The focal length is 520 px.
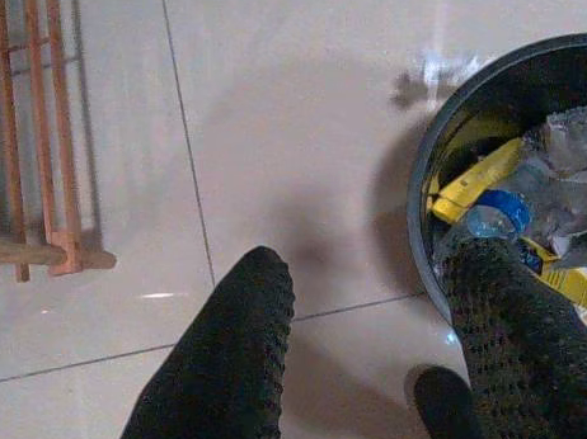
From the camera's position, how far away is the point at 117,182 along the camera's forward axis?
70.1cm

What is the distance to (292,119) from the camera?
65.6 centimetres

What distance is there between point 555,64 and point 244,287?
0.41 meters

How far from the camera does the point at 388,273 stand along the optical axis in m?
0.61

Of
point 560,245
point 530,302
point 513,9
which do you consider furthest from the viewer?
point 513,9

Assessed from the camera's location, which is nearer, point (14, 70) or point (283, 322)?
point (283, 322)

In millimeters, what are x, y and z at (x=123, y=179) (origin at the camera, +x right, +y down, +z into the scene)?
(-225, -53, 700)

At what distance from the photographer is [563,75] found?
413 mm

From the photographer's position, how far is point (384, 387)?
60.1 centimetres

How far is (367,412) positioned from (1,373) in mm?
497

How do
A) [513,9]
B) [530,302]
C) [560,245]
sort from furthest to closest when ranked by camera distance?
1. [513,9]
2. [560,245]
3. [530,302]

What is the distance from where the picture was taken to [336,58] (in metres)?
0.65

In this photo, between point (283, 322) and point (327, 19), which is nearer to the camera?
point (283, 322)

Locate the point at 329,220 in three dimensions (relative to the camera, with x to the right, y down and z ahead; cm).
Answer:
(4.5, 0.1, 63.0)

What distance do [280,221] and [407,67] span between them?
0.25 m

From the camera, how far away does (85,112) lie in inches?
28.47

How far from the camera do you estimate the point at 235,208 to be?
0.66m

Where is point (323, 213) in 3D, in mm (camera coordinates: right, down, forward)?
(37, -7, 632)

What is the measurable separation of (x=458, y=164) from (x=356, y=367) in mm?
266

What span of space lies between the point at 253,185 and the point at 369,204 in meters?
0.15

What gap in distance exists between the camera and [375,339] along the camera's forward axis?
60.2cm

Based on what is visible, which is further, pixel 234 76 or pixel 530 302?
pixel 234 76

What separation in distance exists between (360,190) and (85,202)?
14.57 inches
